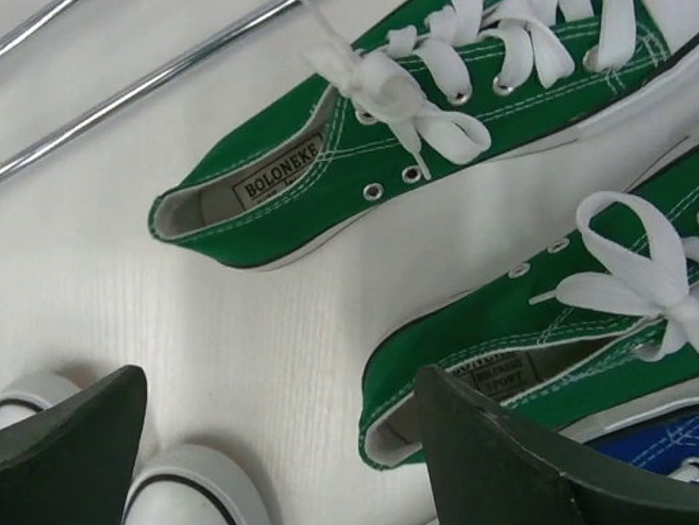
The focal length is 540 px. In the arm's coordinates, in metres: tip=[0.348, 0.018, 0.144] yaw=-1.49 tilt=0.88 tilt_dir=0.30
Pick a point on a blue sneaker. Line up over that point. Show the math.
Blue sneaker: pixel (672, 435)
Spot straight below the gripper: (348, 338)
Gap right in the image ≈ 0.135 m
Gap up in the image ≈ -0.032 m
Image right, in the arm's axes = (cos(yaw), sin(yaw)) = (cos(-1.49), sin(-1.49)) = (0.081, -0.997)
Image up, in the arm's axes = (-sin(yaw), cos(yaw)) = (0.997, 0.081)
Move = gap right × image right + gap up × image up = 0.135 × (0.081, -0.997) + (-0.032) × (0.997, 0.081) = (-0.021, -0.137) m
Goal = tip + move = (0.348, 0.018) + (-0.021, -0.137) = (0.327, -0.119) m
Distance to move = √((-0.021)² + (-0.137)²) = 0.139 m
Already lined up (within 0.02 m)? 0.139 ≥ 0.02, so no
